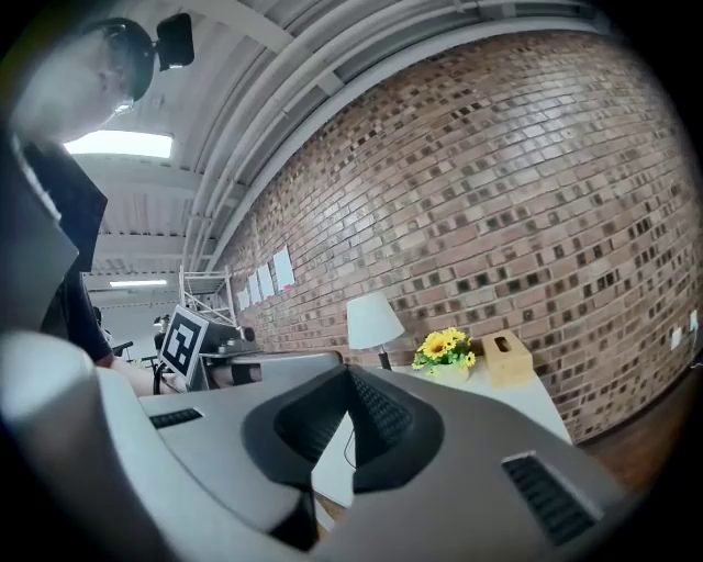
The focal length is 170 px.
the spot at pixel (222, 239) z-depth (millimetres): 2161
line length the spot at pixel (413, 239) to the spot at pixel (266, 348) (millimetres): 1522
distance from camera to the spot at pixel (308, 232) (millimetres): 1026
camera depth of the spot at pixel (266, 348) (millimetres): 1390
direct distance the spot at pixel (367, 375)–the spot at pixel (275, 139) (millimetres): 1987
